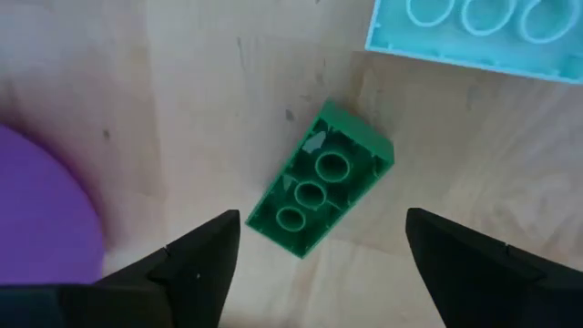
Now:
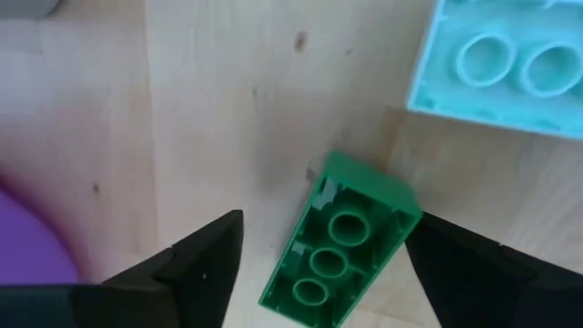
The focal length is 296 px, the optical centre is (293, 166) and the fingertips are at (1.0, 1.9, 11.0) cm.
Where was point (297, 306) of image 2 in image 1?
[278, 230]
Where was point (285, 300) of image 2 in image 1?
[268, 223]
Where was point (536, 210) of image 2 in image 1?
[486, 146]
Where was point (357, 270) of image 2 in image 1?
[333, 204]
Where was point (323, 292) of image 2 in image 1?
[302, 220]
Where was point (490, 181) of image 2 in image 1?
[445, 118]
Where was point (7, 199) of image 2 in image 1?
[24, 140]
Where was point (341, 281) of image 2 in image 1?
[318, 212]
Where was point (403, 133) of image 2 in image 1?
[370, 75]
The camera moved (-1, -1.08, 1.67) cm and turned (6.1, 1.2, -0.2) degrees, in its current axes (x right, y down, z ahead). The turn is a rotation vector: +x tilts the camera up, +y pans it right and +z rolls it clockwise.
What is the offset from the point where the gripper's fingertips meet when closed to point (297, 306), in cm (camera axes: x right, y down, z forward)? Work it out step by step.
Match in image 1: (278, 230)
Lens distortion: small
Corrected for the turn = (278, 230) rotated by (-6.1, -1.2, 0.2) degrees = (271, 264)
Shift in y = 264 - 306 = -42 px
Pixels from centre = 264 - 166 = 98 px
Depth = (focal length * move down - pixels from centre * move ahead) / shift = (296 * (-1.08) - 98 * 1.67) / (-42) = (-319.68 - 163.66) / (-42) = -483.34 / (-42) = 11.5 cm
Right of the camera = (x - centre x) * depth / focal length = (297 - 293) * 11.5 / 296 = 0.2 cm
Down from the camera = (y - centre y) * depth / focal length = (306 - 166) * 11.5 / 296 = 5.4 cm
Offset = (right, down, depth) - fingertips = (0.2, 5.4, 11.5) - (1.0, 1.9, 11.0) = (-0.8, 3.5, 0.5) cm
Would closing now pinch that exact spot? no
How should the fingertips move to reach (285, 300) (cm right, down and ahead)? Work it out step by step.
Match in image 1: (268, 223)
Lens distortion: small
Corrected for the turn = (268, 223) rotated by (-6.1, -1.2, 0.2) degrees = (261, 257)
Shift in y = 257 - 300 = -43 px
Pixels from centre = 257 - 166 = 91 px
Depth = (focal length * move down - pixels from centre * move ahead) / shift = (296 * (-1.08) - 91 * 1.67) / (-43) = (-319.68 - 151.97) / (-43) = -471.65 / (-43) = 11.0 cm
Right of the camera = (x - centre x) * depth / focal length = (285 - 293) * 11.0 / 296 = -0.3 cm
Down from the camera = (y - centre y) * depth / focal length = (300 - 166) * 11.0 / 296 = 5.0 cm
Offset = (right, down, depth) - fingertips = (-0.3, 5.0, 11.0) - (1.0, 1.9, 11.0) = (-1.3, 3.1, 0.0) cm
Would closing now pinch that exact spot? no
